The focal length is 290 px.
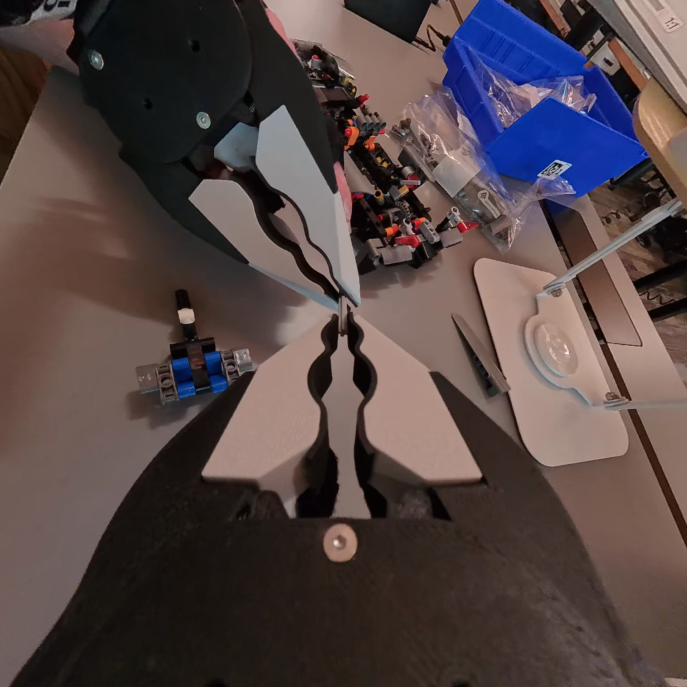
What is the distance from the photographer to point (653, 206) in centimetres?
310.8

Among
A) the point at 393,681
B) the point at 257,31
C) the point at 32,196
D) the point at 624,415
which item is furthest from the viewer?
the point at 624,415

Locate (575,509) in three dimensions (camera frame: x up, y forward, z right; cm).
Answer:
(-14.9, 25.8, 20.7)

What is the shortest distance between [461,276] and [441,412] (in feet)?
0.903

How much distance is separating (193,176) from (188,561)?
15.6 cm

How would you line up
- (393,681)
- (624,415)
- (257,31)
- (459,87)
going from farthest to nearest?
(459,87), (624,415), (257,31), (393,681)

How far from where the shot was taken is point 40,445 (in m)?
0.141

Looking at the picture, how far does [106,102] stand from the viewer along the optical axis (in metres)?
0.122

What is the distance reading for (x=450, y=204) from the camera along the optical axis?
1.183 feet

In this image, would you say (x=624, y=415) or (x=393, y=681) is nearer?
(x=393, y=681)

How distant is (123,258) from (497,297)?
13.49 inches

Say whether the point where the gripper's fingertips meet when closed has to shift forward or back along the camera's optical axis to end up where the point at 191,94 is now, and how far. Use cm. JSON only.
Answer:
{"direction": "back", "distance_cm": 3.2}

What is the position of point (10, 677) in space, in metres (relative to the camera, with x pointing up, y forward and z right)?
(-0.132, 0.114, -0.132)

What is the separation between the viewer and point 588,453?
0.286 metres

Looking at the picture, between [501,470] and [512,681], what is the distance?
0.115ft

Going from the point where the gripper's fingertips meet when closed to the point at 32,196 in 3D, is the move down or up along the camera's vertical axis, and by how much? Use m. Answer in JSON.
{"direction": "up", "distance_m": 0.077}

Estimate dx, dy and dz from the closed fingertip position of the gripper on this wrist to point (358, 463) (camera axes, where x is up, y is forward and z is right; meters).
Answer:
(-0.094, 0.037, 0.009)

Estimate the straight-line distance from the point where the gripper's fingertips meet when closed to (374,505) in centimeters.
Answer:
13.1

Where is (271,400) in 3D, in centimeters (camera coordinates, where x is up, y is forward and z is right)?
(-1.6, 8.3, -2.1)

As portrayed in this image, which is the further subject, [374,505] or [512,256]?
[512,256]

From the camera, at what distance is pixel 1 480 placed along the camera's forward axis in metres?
0.132

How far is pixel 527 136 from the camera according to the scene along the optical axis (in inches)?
14.86

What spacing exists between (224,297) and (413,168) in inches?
8.69

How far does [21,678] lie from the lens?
0.039 m

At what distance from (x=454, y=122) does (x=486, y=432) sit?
471 millimetres

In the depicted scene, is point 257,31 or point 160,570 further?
point 257,31

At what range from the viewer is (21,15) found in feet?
0.263
